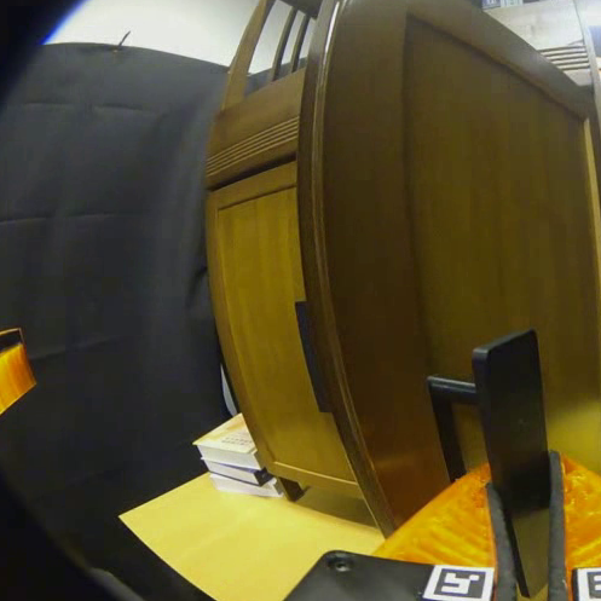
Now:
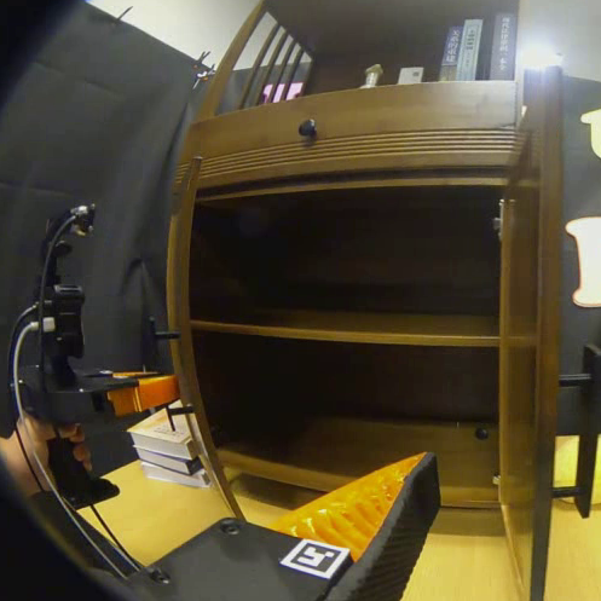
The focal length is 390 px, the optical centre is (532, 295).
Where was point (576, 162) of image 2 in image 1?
out of view
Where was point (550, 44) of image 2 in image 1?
out of view
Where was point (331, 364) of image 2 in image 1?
hidden
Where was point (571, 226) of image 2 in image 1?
out of view
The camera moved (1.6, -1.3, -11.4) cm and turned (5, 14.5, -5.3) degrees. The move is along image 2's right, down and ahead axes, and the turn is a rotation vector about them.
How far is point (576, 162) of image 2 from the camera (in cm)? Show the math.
Match in image 1: out of view, so can't triangulate
Depth ≈ 132.2 cm
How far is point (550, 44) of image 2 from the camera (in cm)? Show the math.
Match in image 1: out of view, so can't triangulate
Depth ≈ 138.5 cm
